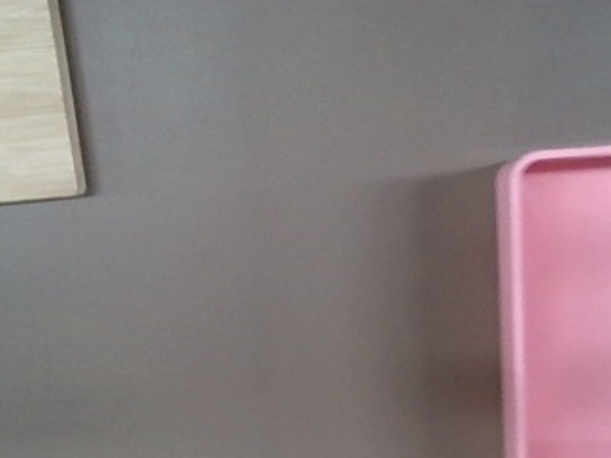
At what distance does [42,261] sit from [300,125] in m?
0.197

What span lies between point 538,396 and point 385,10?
0.269 m

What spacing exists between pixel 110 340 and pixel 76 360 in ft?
0.098

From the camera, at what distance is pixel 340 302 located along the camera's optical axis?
48.5 cm

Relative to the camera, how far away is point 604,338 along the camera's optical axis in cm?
47.2

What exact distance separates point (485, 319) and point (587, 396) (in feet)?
0.290

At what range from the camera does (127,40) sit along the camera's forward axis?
1.554 feet

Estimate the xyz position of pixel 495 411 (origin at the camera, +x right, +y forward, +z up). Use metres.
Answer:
(0.130, 0.485, -0.125)

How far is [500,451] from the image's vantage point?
48.9cm

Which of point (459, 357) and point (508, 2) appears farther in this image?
point (459, 357)

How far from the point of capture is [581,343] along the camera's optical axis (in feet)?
1.552

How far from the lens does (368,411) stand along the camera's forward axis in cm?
49.3

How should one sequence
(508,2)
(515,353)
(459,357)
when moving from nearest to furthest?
(515,353) < (508,2) < (459,357)

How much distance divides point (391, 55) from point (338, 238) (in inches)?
4.64

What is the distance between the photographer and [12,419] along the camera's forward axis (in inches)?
20.28

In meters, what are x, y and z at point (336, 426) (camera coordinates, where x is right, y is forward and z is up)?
(0.022, 0.496, -0.138)

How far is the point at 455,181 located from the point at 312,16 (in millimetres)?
135

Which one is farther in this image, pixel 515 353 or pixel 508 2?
pixel 508 2

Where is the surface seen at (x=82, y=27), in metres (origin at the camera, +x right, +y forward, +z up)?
(-0.139, 0.475, 0.125)

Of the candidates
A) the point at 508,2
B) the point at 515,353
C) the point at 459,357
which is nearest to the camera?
the point at 515,353

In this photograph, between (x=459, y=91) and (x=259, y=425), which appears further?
(x=259, y=425)

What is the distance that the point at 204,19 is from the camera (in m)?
0.468

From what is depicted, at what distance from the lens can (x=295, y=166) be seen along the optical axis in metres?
0.475
